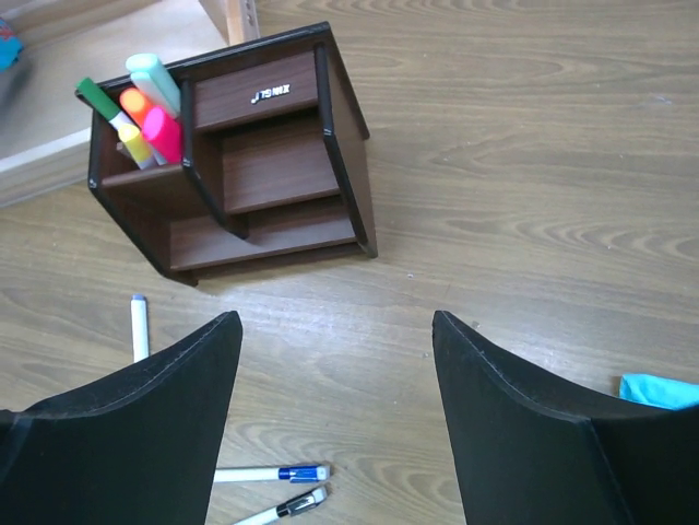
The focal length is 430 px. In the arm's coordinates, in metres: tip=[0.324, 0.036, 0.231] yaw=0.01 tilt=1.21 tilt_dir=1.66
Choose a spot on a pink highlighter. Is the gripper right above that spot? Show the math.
Pink highlighter: at (161, 130)
Spot straight below the gripper: (406, 372)
Offset right in the image ≈ -0.135 m
Offset up in the image ≈ 0.146 m
Image right, in the arm's axes = (cos(yaw), sin(yaw)) = (cos(0.01), sin(0.01)) = (1.000, 0.010)
Image up, in the arm's axes = (-sin(yaw), cos(yaw)) = (-0.010, 1.000)
Move = offset right × image right + offset up × image up = -0.135 × (1.000, 0.010) + 0.146 × (-0.010, 1.000) = (-0.136, 0.145) m
New position = tip + move = (0.324, 0.036) + (-0.136, 0.145) = (0.188, 0.181) m
Length of the move = √((-0.136)² + 0.145²) = 0.199 m
Lined up (within 0.02 m)? 0.199 ≥ 0.02, so no
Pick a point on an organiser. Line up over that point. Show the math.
Organiser: at (268, 185)
Spot straight below the gripper: (406, 372)
Offset right in the image ≈ -0.087 m
Offset up in the image ≈ 0.134 m
Image right, in the arm's axes = (cos(yaw), sin(yaw)) = (cos(0.01), sin(0.01)) = (1.000, 0.010)
Image up, in the arm's axes = (-sin(yaw), cos(yaw)) = (-0.010, 1.000)
Move = offset right × image right + offset up × image up = -0.087 × (1.000, 0.010) + 0.134 × (-0.010, 1.000) = (-0.088, 0.133) m
New position = tip + move = (0.324, 0.036) + (-0.088, 0.133) = (0.236, 0.169) m
Length of the move = √((-0.088)² + 0.133²) = 0.159 m
Lined up to begin with (within 0.02 m)? 0.159 ≥ 0.02, so no
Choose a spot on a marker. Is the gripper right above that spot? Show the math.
Marker: at (309, 473)
Spot straight below the gripper: (406, 372)
Offset right in the image ≈ -0.078 m
Offset up in the image ≈ -0.074 m
Image right, in the arm's axes = (cos(yaw), sin(yaw)) = (cos(0.01), sin(0.01)) = (1.000, 0.010)
Image up, in the arm's axes = (-sin(yaw), cos(yaw)) = (-0.010, 1.000)
Move = offset right × image right + offset up × image up = -0.078 × (1.000, 0.010) + (-0.074) × (-0.010, 1.000) = (-0.077, -0.075) m
New position = tip + move = (0.324, 0.036) + (-0.077, -0.075) = (0.247, -0.039) m
Length of the move = √((-0.077)² + (-0.075)²) = 0.107 m
Lined up (within 0.02 m)? 0.107 ≥ 0.02, so no
